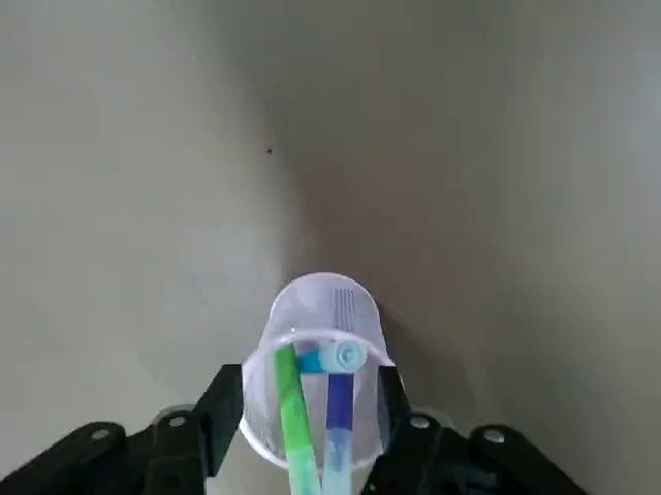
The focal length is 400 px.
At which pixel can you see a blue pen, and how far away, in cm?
(338, 414), 22.2 cm

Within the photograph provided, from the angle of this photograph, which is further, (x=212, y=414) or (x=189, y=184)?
(x=189, y=184)

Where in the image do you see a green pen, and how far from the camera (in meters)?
(293,414), 0.217 meters

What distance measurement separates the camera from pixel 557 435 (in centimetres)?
32.9

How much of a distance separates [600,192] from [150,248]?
1.030 feet

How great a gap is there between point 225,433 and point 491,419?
0.27m

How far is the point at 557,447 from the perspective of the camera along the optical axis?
13.10 inches

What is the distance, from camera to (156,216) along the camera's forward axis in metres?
0.28

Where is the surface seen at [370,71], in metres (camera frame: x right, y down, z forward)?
(0.024, -0.113, 0.249)

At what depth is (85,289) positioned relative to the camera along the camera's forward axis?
11.46 inches

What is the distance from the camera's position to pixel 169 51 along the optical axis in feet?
0.81

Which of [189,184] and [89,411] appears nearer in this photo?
[189,184]

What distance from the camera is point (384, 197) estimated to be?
0.27 metres

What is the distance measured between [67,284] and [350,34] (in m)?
0.26

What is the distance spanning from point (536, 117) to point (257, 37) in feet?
0.60

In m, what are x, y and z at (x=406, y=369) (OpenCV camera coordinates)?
(0.058, 0.091, 0.312)

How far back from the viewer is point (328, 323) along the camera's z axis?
0.20m

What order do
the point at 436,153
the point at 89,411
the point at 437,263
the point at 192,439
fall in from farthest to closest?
the point at 89,411, the point at 437,263, the point at 436,153, the point at 192,439

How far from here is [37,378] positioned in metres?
0.31
